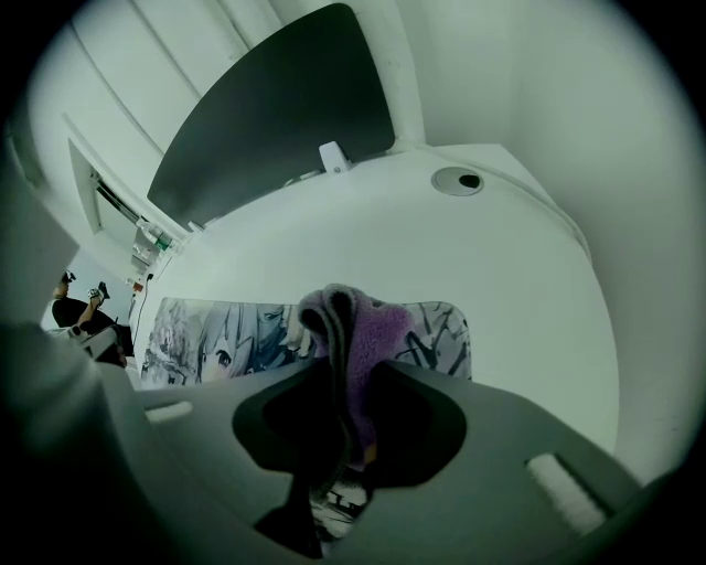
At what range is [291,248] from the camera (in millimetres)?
217

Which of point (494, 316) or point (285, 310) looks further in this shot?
point (285, 310)

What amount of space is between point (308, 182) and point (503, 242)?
1.106 ft

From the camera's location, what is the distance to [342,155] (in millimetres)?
254

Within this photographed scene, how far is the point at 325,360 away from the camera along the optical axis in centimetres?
9.3

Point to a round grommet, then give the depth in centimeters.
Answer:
[456,179], 17.9 centimeters

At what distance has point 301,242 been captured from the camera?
21.6 cm

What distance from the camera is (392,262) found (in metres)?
0.154

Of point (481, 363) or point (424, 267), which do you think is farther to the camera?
point (424, 267)

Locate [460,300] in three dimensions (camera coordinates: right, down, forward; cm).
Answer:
(8.3, 1.9, 11.6)

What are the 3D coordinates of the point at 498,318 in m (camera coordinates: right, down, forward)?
(0.107, 0.031, 0.099)

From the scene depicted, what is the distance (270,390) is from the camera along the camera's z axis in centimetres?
5.5

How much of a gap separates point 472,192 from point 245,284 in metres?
0.323

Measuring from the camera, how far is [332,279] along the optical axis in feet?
0.550

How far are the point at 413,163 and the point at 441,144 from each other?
0.105m

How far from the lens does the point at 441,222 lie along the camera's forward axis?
0.513ft

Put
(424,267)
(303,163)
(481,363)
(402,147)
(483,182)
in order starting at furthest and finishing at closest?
(303,163) → (402,147) → (483,182) → (424,267) → (481,363)

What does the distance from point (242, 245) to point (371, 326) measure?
0.307 meters
